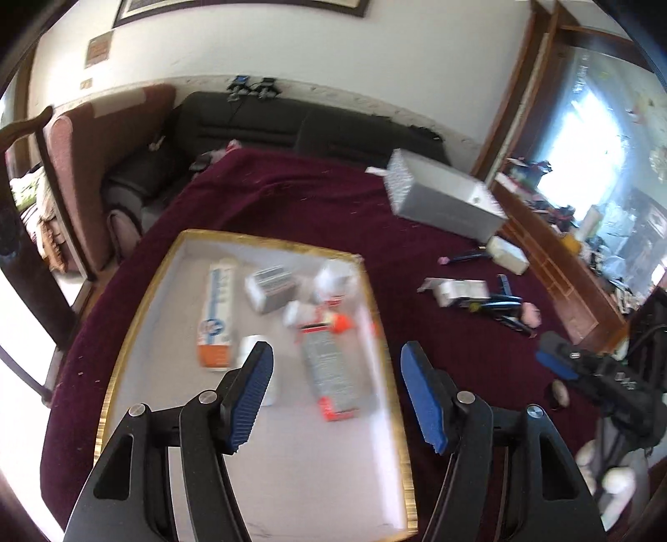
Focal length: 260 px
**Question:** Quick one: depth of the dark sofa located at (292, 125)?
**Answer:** In this image, the depth of the dark sofa located at (292, 125) is roughly 124.9cm.

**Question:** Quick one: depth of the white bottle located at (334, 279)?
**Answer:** In this image, the depth of the white bottle located at (334, 279) is roughly 26.1cm.

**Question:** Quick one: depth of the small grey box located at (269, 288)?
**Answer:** In this image, the depth of the small grey box located at (269, 288) is roughly 25.0cm.

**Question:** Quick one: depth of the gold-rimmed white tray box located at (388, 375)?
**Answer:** In this image, the depth of the gold-rimmed white tray box located at (388, 375) is roughly 21.4cm.

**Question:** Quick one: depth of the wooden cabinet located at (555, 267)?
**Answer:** In this image, the depth of the wooden cabinet located at (555, 267) is roughly 85.2cm.

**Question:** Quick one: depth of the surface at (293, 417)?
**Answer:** In this image, the depth of the surface at (293, 417) is roughly 19.6cm.

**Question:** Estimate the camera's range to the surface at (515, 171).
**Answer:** As far as I can tell, the surface at (515, 171) is 108.5cm from the camera.

